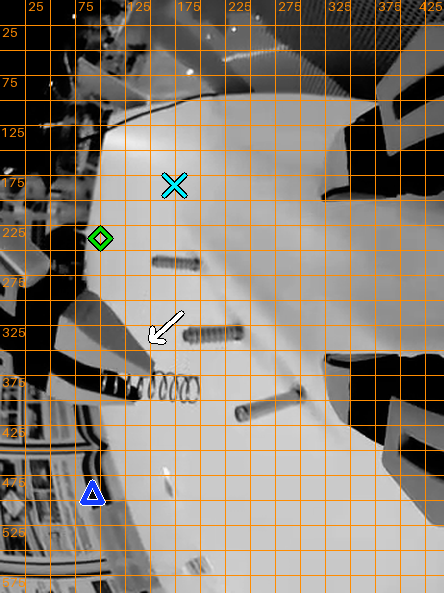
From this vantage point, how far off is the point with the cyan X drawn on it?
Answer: It's roughly 40.7 cm from the lens.
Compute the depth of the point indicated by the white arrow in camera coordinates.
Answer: Depth: 47.7 cm.
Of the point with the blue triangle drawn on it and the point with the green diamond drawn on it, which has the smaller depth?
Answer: It looks like the point with the green diamond drawn on it is nearer.
